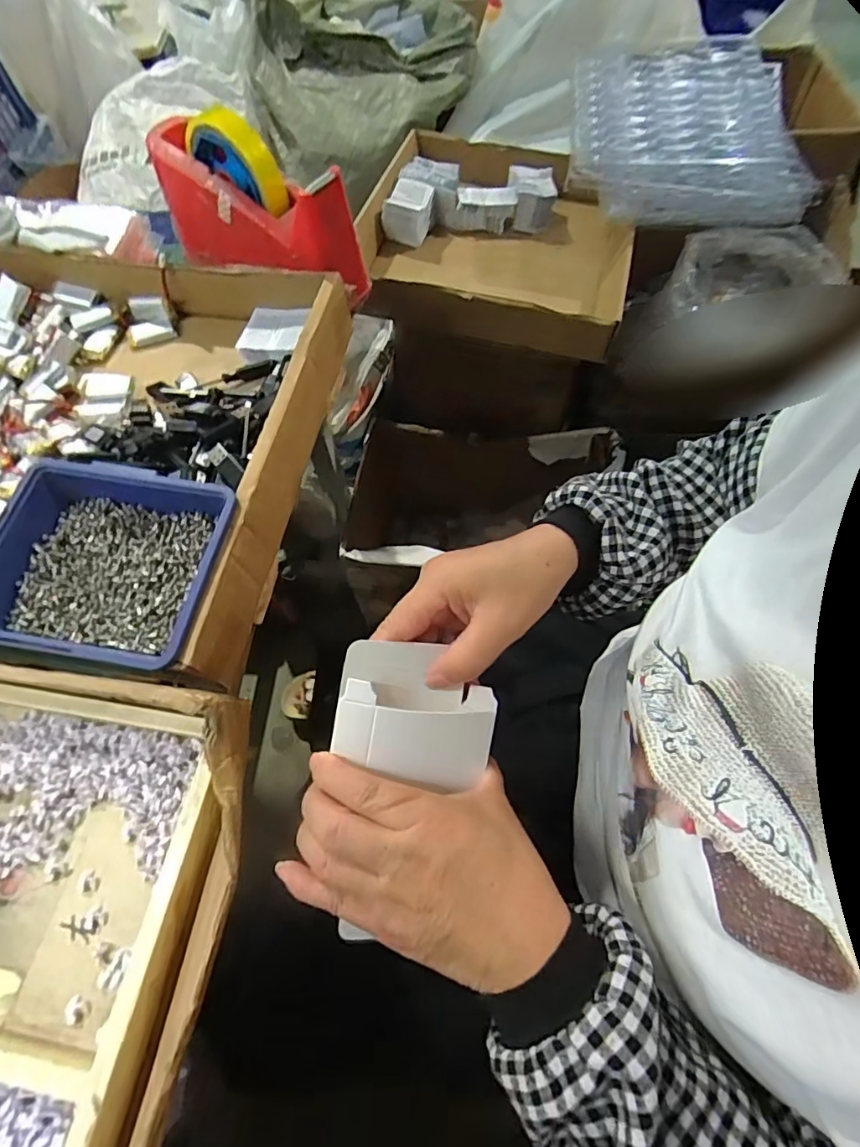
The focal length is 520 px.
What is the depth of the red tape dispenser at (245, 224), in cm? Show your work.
Edge pixels: (149, 132), (364, 300)
Real span ≈ 23.5 cm
Span in pixels = sqrt((364 - 149)^2 + (300 - 132)^2) = 273 px
Depth = focal length * real span / span in pixels = 520 * 23.5 / 273 = 44.8 cm
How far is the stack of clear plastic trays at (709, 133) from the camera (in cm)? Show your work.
Edge pixels: (571, 168), (810, 170)
Real span ≈ 32.2 cm
Span in pixels = sqrt((810 - 571)^2 + (170 - 168)^2) = 239 px
Depth = focal length * real span / span in pixels = 520 * 32.2 / 239 = 70.1 cm
